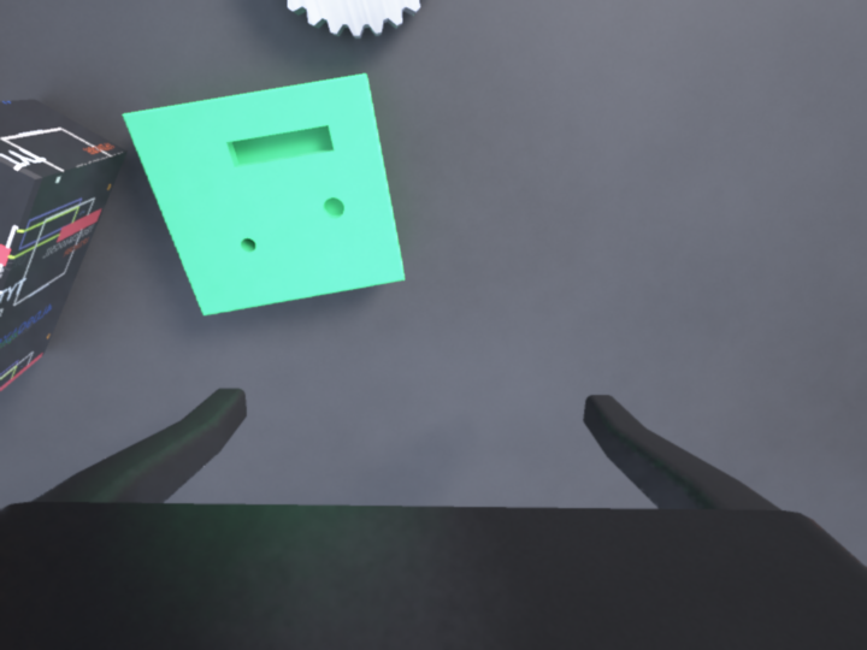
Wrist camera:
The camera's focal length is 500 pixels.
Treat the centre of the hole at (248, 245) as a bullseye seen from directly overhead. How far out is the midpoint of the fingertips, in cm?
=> 6.2
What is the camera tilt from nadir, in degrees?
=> 27
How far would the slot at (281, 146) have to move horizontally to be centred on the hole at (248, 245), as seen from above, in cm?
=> 2.9
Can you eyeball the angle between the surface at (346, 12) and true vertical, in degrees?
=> 90
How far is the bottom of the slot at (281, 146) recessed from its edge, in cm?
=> 0.5
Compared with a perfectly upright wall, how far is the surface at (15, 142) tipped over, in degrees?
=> 0
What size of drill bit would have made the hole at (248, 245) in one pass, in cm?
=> 0.4
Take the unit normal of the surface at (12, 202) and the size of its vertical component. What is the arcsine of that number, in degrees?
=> 90
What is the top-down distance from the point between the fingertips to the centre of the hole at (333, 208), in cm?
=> 5.7
